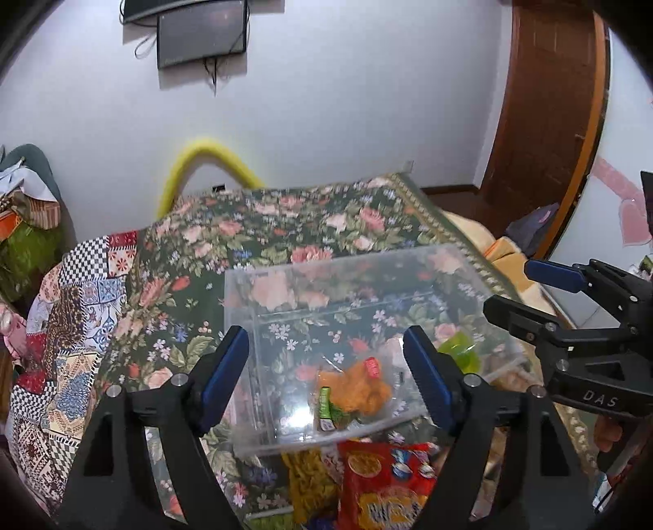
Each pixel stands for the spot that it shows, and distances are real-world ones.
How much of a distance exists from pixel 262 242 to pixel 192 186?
99.0 centimetres

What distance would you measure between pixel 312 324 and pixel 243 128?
1100 mm

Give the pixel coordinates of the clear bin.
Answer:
(241,285)

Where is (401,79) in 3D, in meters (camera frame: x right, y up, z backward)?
(0.419, 1.039, -1.087)

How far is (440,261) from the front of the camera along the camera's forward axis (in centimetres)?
27.6

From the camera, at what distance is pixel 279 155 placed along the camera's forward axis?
3.908 feet

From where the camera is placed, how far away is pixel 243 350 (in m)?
0.105

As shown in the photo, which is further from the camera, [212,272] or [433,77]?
[433,77]

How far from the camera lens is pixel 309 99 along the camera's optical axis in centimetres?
103.7

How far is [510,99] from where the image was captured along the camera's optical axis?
3.966ft

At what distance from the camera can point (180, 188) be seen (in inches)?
41.84

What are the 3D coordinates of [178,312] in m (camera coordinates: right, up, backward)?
(-0.180, -0.059, -0.263)

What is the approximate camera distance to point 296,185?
1.348m

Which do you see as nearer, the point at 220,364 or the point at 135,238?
the point at 220,364

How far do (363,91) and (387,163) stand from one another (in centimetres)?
51.1

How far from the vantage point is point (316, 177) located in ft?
4.470

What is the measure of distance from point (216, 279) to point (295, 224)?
0.209m

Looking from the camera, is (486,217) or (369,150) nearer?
(369,150)
